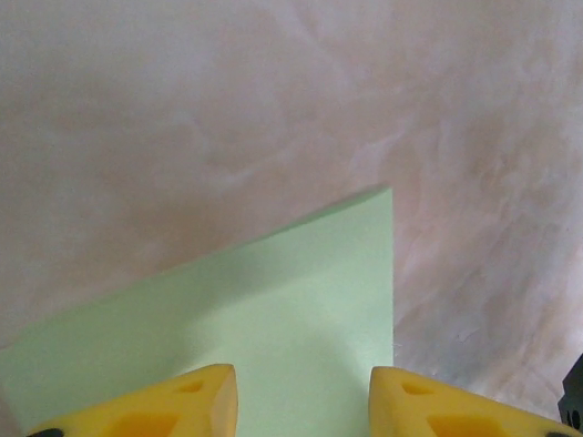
How much is the distance from the sheet near (285, 302) to the surface at (461, 30)?
[a] 49mm
[b] 14mm
[c] 92mm
[d] 26mm
c
How far is the sheet near (285, 302) from where the picture was taken?
[a] 113mm
[b] 47mm
[c] 73mm
a
Estimate how far the surface at (272, 308) lies from the surface at (182, 84) in the physical scene.
[a] 58mm
[b] 99mm
a
